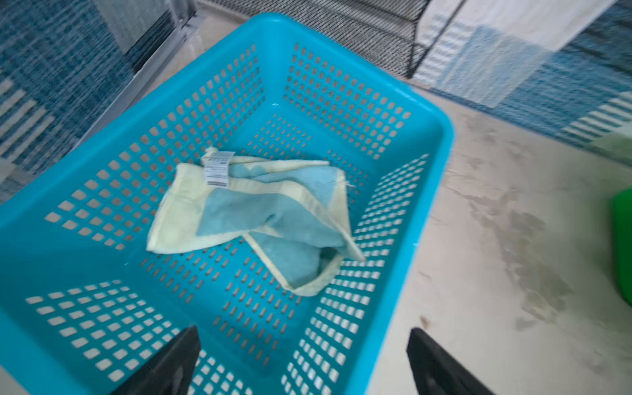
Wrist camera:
Prompt: Am I right that the spot at pixel (312,212) is closer to the camera than the blue basket located at (273,20), or not? Reply YES or NO.
Response: YES

Prompt: At what distance from the camera does the white label located at (217,169) appear? Answer in a sentence.
Response: Seen from the camera, the white label located at (217,169) lies at a depth of 24.8 cm.

Prompt: the spot at pixel (532,44) further from lens than the spot at pixel (416,117)
Reply YES or NO.
Response: YES

Prompt: What's the camera's distance to the spot at pixel (386,262)? Answer in a sentence.
Response: In camera coordinates, the spot at pixel (386,262) has a depth of 18.1 cm.

Prompt: Tell me if the spot at pixel (42,92) is farther away than the spot at pixel (361,331). Reply YES or NO.
Response: YES

Prompt: Let me know the depth of the spot at pixel (204,276). Answer in a sentence.
Response: Relative to the camera, the spot at pixel (204,276) sits at a depth of 24.0 cm.

